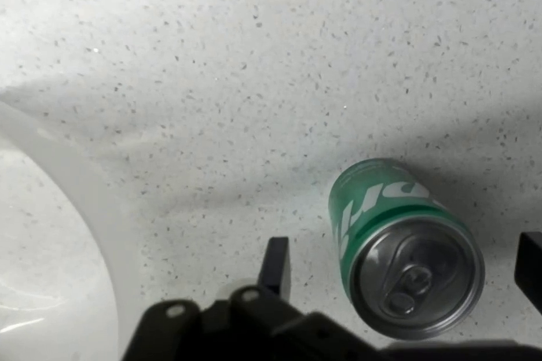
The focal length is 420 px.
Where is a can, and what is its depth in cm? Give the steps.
Position in the image: (411, 262)
Edges: (350, 299), (442, 204)
Span in pixels = √((442 − 350)² + (299 − 204)²) = 132 px
True span ≈ 5.2 cm
Distance from the camera = focal length × true span ÷ span in pixels = 420 × 5.2 ÷ 132 = 16.5 cm
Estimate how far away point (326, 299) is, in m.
0.283
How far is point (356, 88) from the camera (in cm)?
24.2
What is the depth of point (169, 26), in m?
0.228
